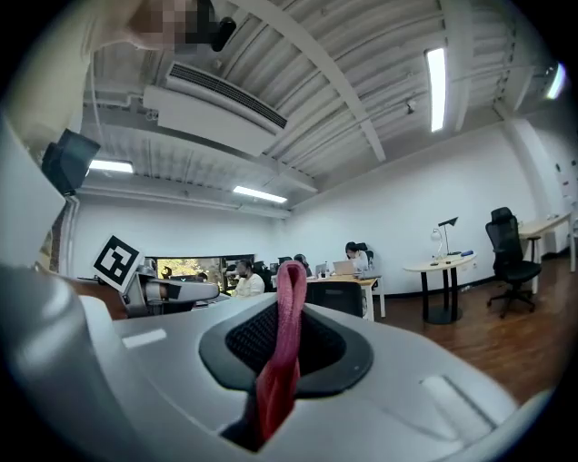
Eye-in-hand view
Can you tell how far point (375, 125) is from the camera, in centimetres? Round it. It's roughly 167 centimetres from the lens.
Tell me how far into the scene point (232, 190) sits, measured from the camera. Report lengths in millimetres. The depth is 3271 millimetres.
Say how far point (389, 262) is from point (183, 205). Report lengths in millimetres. It comes to 4563 millimetres.
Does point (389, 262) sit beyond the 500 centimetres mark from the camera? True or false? false
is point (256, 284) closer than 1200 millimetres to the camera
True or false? false
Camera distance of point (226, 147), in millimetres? Approximately 1700 millimetres.
